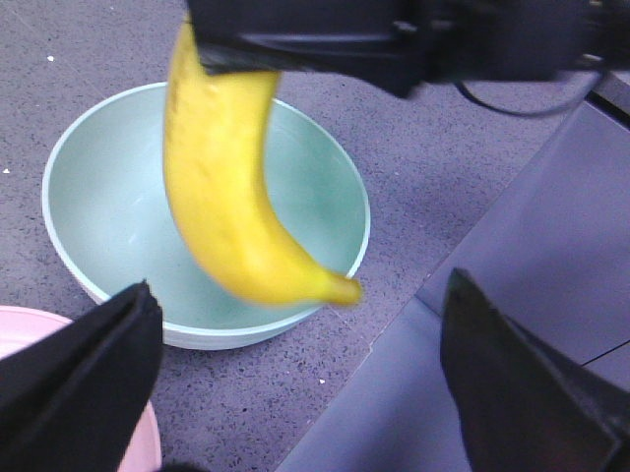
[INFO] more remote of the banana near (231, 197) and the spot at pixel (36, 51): The spot at pixel (36, 51)
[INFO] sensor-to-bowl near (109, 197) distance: 34.3 cm
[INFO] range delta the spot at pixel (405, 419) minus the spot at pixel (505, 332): 102.2 cm
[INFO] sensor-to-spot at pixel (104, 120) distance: 32.1 cm
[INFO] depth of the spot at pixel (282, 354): 34.9 cm
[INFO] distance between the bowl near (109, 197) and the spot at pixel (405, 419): 97.2 cm
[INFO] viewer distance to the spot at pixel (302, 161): 37.4 cm
